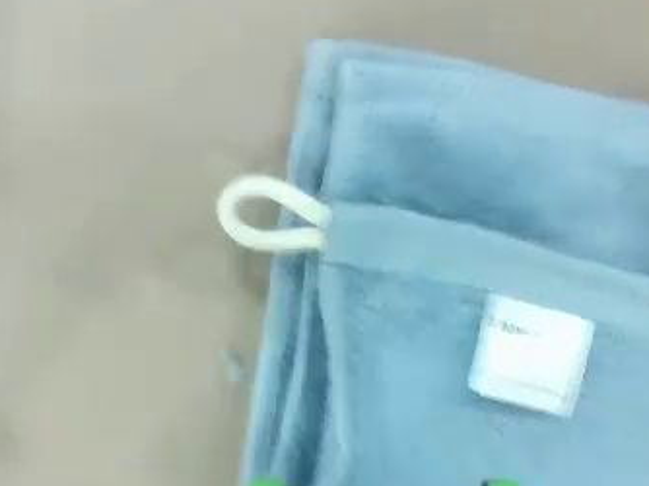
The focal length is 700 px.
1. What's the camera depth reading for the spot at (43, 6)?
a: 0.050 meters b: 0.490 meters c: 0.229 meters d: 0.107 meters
c
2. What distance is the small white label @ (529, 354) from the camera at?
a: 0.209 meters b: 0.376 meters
a
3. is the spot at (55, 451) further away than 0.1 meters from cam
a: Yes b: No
a
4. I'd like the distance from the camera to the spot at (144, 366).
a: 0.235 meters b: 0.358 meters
a
